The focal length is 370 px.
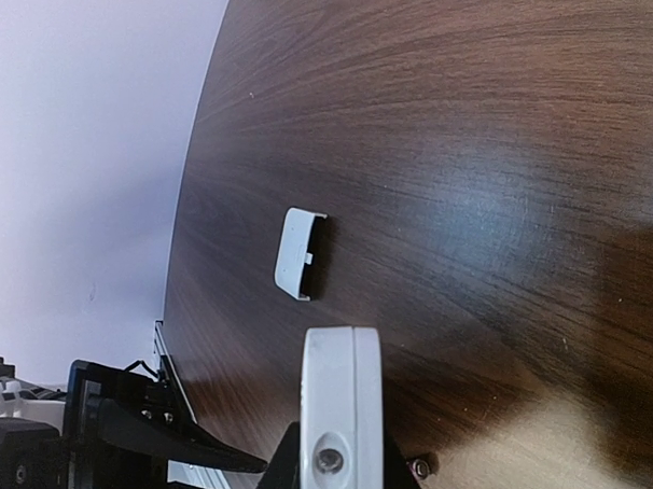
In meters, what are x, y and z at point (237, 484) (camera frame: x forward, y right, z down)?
(0.309, -0.091, 0.243)

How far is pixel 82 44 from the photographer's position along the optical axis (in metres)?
0.490

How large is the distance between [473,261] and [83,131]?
26.06 inches

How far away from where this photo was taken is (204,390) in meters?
0.398

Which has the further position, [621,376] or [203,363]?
[203,363]

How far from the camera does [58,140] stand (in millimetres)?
508

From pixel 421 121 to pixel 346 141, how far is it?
2.35 inches

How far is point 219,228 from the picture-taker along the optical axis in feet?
1.283

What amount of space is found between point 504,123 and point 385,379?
129 millimetres

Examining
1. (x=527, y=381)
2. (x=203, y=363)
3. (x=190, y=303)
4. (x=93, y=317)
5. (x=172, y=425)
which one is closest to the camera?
(x=527, y=381)

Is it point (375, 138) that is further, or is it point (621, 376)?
point (375, 138)

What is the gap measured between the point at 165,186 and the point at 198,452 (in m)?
0.586

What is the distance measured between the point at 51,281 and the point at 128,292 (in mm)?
160

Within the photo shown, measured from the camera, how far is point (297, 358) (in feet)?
0.771

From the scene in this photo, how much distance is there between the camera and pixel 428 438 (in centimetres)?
14.3

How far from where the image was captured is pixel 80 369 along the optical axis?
0.488ft

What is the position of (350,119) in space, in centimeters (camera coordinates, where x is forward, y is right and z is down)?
(21.5, 1.5, -7.7)

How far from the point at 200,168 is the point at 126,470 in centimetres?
42.6

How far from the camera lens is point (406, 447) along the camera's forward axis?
152 millimetres

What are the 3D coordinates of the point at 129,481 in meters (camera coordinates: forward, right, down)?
(0.146, -0.105, 0.126)

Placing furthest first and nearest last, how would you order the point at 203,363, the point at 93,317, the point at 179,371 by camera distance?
the point at 93,317 > the point at 179,371 > the point at 203,363

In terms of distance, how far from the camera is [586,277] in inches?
3.91

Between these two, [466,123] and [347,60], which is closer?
[466,123]
